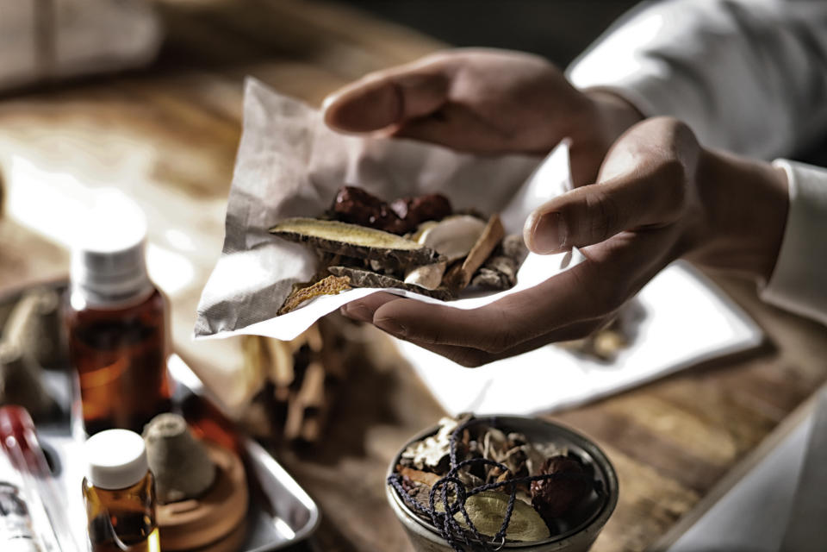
<question>Check which is bigger: the sliced dried root at 387,282 or the bottle with white cap at 115,320. Answer in a sentence.</question>
<answer>For the sliced dried root at 387,282 versus the bottle with white cap at 115,320, the larger object is the bottle with white cap.</answer>
<question>how long is the dried herbal medicine pile at 402,247
Answer in a sentence.</question>
<answer>At its longest, the dried herbal medicine pile at 402,247 measures roughly 0.116 m.</answer>
<question>Estimate the camera's range to the bottle with white cap at 115,320. Answer in a sentence.</question>
<answer>The distance between the camera and the bottle with white cap at 115,320 comes out to 0.626 m.</answer>
<question>Quick one: depth of the sliced dried root at 387,282? Answer in a sentence.</question>
<answer>The sliced dried root at 387,282 has a depth from the camera of 0.549 m.</answer>
